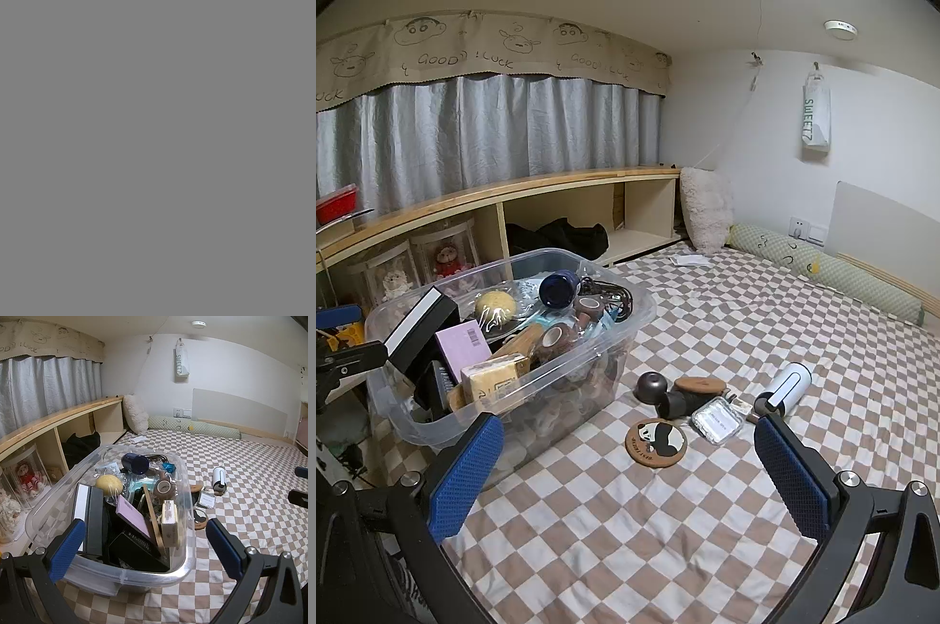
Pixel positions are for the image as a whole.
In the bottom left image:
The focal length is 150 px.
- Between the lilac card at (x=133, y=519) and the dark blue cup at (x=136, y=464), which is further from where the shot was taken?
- the dark blue cup
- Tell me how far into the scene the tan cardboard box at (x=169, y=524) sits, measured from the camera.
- 20.1 cm
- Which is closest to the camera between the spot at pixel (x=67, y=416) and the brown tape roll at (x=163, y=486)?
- the brown tape roll at (x=163, y=486)
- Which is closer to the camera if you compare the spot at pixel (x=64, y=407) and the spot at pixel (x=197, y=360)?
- the spot at pixel (x=64, y=407)
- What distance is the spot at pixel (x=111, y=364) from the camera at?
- 108.5 cm
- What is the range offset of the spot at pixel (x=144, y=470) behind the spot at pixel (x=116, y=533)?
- 15.4 cm
